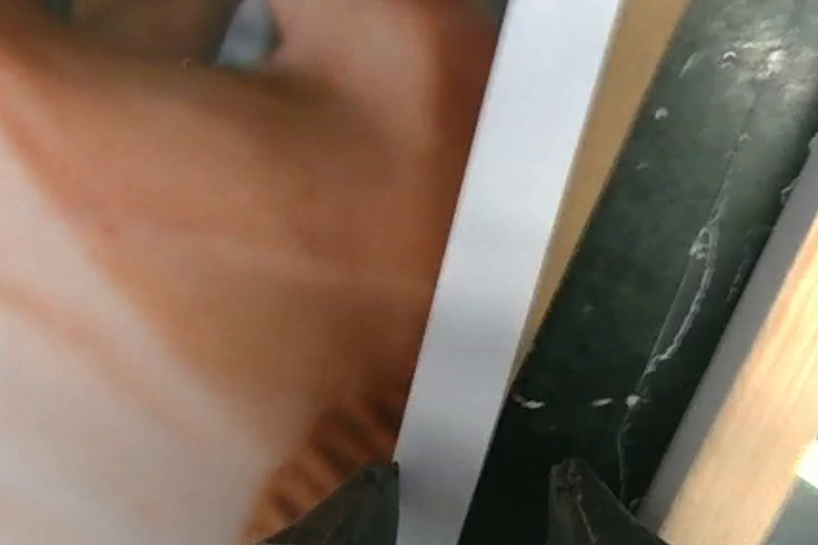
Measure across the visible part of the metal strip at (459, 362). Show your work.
Actual size ≈ 1.6 cm
Endpoints: (422, 352), (512, 378)
Size in the image = √((512 − 422)² + (378 − 352)²) = 94 px
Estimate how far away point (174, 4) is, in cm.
13.1
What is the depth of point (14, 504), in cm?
16.5
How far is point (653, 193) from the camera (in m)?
0.134
